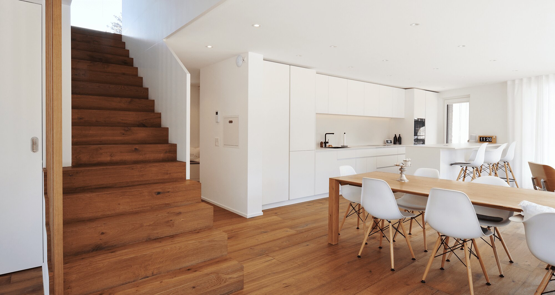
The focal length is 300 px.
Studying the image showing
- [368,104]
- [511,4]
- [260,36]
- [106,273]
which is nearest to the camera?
[106,273]

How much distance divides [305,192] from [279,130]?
4.10 ft

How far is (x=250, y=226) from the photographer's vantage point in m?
4.10

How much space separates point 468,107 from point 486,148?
1465 mm

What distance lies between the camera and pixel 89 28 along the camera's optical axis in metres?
5.00

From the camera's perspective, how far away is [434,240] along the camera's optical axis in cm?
354

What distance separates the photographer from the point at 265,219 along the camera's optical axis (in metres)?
4.38

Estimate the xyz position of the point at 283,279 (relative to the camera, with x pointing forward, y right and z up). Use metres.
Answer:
(2.64, 0.05, -1.14)

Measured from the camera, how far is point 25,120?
2.75 m

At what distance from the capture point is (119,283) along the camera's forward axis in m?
2.13

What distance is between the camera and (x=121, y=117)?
3643 millimetres

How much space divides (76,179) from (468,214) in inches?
128

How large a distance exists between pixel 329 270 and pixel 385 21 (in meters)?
2.52

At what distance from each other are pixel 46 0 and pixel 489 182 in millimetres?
4209

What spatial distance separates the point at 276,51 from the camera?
4316 mm

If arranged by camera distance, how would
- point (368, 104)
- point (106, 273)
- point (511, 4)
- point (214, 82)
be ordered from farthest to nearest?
point (368, 104) > point (214, 82) > point (511, 4) > point (106, 273)

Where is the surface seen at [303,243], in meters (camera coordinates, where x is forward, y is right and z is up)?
(3.49, 0.30, -1.10)

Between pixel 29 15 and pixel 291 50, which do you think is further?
pixel 291 50

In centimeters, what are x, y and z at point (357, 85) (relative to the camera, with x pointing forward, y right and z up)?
(656, 171, 133)

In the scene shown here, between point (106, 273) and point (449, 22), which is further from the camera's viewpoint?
point (449, 22)

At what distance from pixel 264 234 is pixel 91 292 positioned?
2.06 meters

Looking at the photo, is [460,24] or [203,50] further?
[203,50]

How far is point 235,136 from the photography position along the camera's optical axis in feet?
15.2
